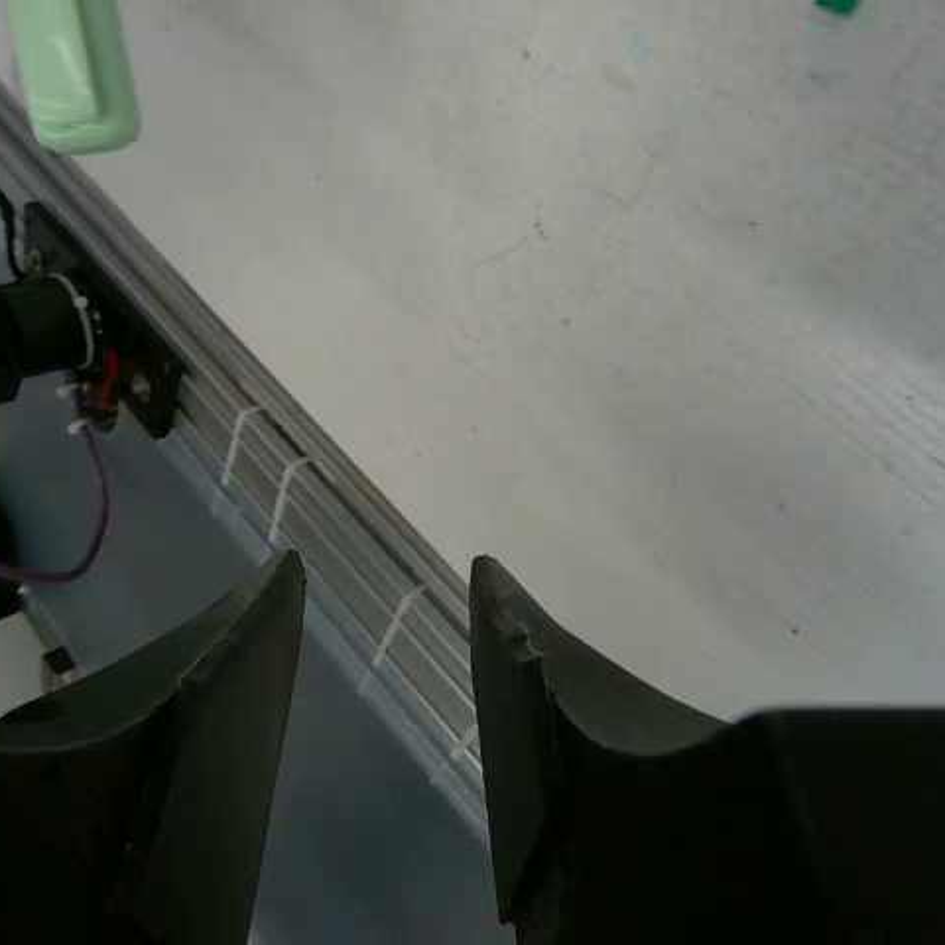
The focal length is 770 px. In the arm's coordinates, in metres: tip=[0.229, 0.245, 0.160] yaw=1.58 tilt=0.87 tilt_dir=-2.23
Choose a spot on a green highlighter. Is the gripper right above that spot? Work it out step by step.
Green highlighter: pixel (69, 40)
Where the gripper would land: (710, 411)
Error right in the picture ≈ -0.078 m
Error up in the picture ≈ 0.096 m
Picture right, in the arm's axes = (cos(yaw), sin(yaw)) = (cos(1.58), sin(1.58)) = (-0.009, 1.000)
Picture up, in the arm's axes = (-sin(yaw), cos(yaw)) = (-1.000, -0.009)
Move = error right × picture right + error up × picture up = -0.078 × (-0.009, 1.000) + 0.096 × (-1.000, -0.009) = (-0.095, -0.079) m
Goal = tip + move = (0.229, 0.245) + (-0.095, -0.079) = (0.134, 0.166) m
Distance to move = √((-0.095)² + (-0.079)²) = 0.124 m
Lined up (within 0.02 m)? 0.124 ≥ 0.02, so no
